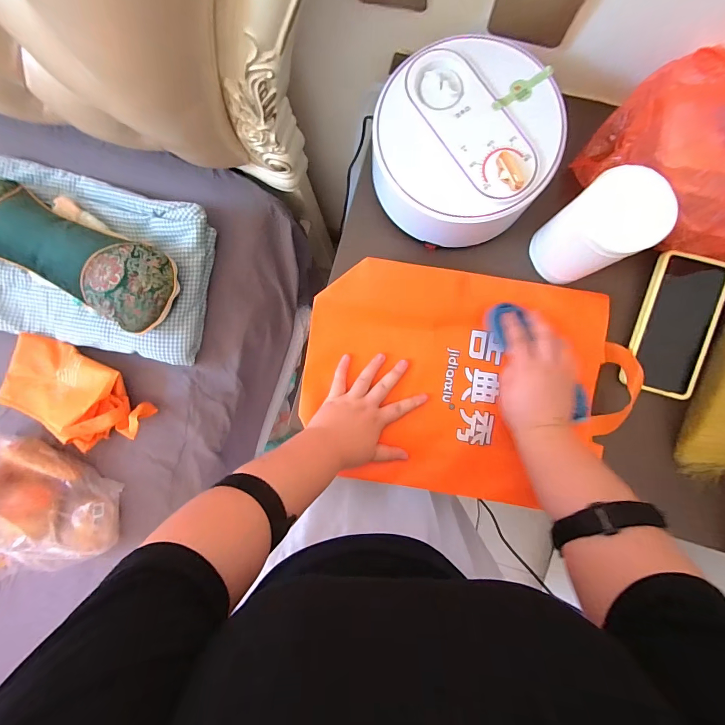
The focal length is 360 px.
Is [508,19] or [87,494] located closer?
[508,19]

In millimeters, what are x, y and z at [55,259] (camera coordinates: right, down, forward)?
(-503, -168, 586)

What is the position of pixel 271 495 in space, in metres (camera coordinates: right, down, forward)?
(-0.081, 0.119, 0.320)

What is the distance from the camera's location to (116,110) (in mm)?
489

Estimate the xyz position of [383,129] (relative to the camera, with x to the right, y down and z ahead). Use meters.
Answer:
(0.023, -0.247, 0.379)

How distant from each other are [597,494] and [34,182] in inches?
41.32

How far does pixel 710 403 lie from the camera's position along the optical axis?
416mm

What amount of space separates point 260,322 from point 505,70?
54.8cm

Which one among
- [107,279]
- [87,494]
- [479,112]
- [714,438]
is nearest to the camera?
[479,112]

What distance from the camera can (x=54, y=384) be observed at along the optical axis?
0.678 meters

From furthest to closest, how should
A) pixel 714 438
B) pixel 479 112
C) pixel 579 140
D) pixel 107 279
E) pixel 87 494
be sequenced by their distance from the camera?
1. pixel 87 494
2. pixel 107 279
3. pixel 579 140
4. pixel 714 438
5. pixel 479 112

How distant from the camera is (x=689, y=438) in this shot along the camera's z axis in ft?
1.418

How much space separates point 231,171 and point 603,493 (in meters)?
0.757

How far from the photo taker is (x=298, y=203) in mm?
760

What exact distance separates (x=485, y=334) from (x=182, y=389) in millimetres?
567

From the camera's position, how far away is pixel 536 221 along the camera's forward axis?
1.475ft

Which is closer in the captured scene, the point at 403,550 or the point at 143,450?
the point at 403,550

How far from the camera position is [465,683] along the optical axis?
0.396 m

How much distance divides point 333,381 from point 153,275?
360 millimetres

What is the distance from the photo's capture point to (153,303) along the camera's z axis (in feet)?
1.910

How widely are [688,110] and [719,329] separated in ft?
0.808

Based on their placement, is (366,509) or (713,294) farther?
(366,509)

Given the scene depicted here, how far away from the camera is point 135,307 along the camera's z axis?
0.578 metres
